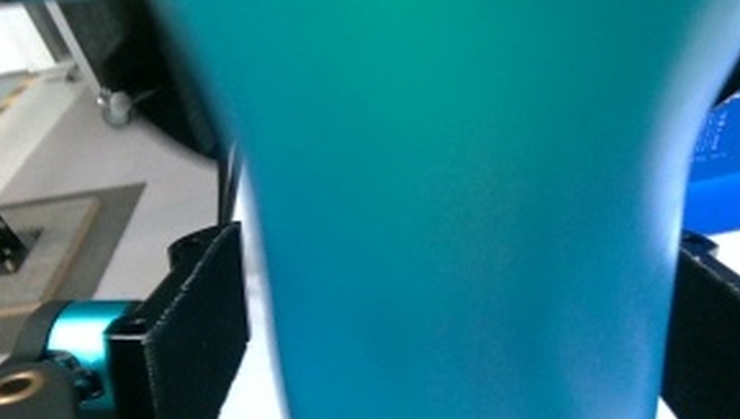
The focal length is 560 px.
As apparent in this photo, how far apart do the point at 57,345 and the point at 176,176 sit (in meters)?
1.718

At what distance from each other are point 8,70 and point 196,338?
3.135 meters

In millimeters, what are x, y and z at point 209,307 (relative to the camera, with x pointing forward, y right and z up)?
(82, -24, -14)

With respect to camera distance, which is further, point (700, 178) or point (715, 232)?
point (715, 232)

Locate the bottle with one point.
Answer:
(461, 212)

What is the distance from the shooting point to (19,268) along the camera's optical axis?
1419mm

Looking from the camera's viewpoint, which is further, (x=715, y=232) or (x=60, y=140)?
(x=60, y=140)

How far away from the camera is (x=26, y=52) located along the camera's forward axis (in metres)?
2.555

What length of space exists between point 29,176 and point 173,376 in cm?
208.6

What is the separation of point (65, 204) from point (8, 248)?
221 millimetres

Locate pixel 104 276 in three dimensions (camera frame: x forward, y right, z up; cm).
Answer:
(138.8, -66.2, -16.7)

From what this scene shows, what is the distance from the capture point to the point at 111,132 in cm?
199.3

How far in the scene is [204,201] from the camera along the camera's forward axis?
1569mm

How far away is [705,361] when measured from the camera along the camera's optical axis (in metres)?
0.077

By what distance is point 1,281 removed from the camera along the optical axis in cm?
138.8

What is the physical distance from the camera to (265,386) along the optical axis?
0.921 ft

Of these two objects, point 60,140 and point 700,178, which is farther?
point 60,140

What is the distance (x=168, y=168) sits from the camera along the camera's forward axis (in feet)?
5.692
